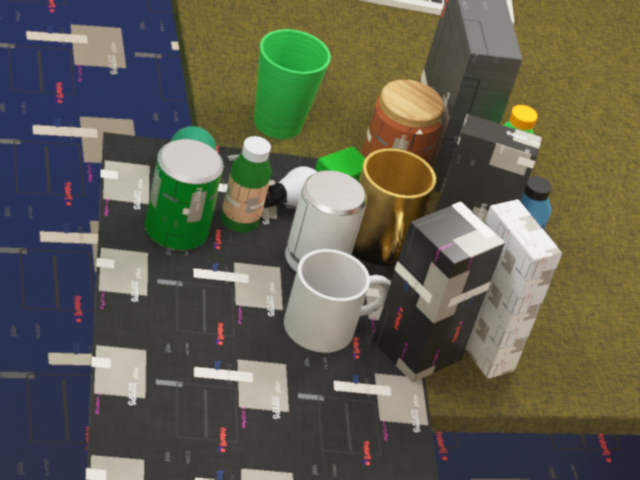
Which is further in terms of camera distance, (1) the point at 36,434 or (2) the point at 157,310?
(1) the point at 36,434

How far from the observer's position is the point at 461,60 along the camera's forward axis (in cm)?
210.0

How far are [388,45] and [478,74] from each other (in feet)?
1.15

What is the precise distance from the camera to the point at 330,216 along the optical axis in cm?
197.1

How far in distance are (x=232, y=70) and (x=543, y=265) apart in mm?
603

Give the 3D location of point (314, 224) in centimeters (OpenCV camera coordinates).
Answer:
(-0.6, -1.7, 198.5)

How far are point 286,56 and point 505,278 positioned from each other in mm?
472

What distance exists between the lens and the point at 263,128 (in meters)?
2.21

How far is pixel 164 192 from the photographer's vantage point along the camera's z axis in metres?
1.98

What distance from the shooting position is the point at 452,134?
2.15 meters

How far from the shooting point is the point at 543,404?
6.465ft

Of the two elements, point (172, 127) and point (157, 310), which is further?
point (172, 127)

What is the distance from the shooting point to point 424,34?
2454 millimetres

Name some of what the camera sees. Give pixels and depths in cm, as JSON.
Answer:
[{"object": "can", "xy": [326, 216], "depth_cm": 197.2}, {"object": "box", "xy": [512, 289], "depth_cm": 190.6}]

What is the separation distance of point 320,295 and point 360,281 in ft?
0.24

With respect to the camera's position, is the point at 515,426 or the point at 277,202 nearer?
the point at 515,426

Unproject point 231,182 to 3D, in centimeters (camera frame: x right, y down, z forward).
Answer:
(-10.1, -6.6, 204.0)

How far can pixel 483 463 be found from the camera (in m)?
3.10
